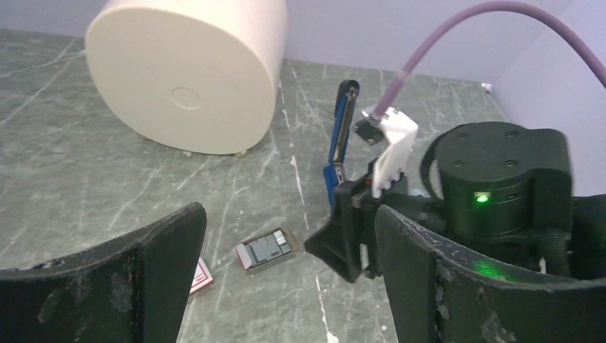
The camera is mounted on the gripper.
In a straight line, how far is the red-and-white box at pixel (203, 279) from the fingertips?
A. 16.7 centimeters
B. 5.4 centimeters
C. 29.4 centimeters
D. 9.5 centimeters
C

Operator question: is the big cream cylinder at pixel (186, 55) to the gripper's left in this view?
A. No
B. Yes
B

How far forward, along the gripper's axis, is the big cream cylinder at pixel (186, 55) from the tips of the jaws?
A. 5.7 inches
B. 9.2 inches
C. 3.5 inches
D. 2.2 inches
B

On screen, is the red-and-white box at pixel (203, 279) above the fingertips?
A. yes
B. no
B

